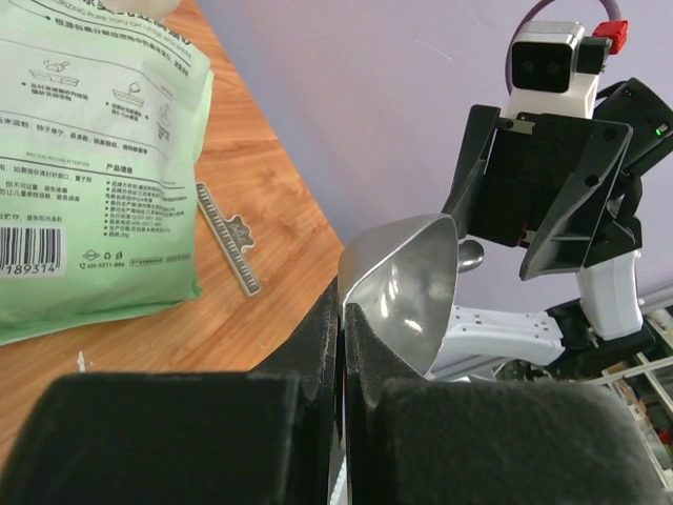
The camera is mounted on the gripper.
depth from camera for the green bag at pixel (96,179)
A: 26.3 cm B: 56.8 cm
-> A
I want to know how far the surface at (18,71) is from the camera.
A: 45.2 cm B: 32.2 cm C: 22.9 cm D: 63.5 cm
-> C
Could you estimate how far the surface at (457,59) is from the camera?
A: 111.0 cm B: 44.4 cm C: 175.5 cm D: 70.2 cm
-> D
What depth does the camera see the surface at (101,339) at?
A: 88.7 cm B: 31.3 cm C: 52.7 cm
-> B
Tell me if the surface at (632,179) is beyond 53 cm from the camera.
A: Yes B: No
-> B
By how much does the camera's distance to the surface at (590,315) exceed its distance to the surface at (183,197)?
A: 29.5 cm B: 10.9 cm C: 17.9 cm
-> C
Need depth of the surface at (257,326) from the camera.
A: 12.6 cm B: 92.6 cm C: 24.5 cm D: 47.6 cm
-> D
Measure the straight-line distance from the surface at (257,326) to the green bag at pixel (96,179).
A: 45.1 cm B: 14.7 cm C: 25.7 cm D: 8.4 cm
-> C
